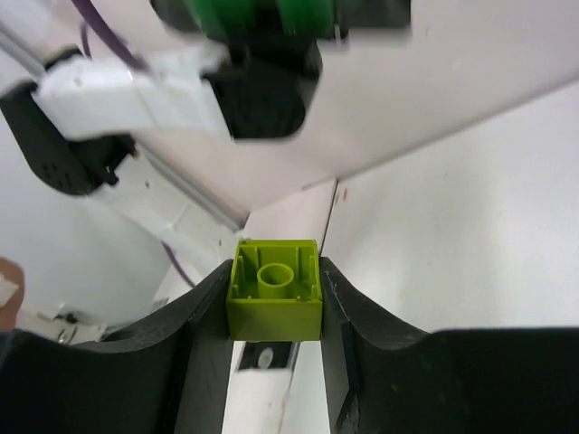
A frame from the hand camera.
Depth of pixel (393, 45) from the viewer, in inches? -> 19.7 inches
Depth to pixel (340, 150), please. Give it in inches. -> 26.5 inches
Tell which is farther away: pixel (192, 184) or pixel (251, 268). -> pixel (192, 184)
Quick one: depth of pixel (364, 118), in inches? -> 23.9 inches
Depth reading at pixel (70, 401), in inches? -> 1.6 inches
Compute the depth of pixel (228, 165) in camera coordinates. Give it in inches. -> 30.9 inches
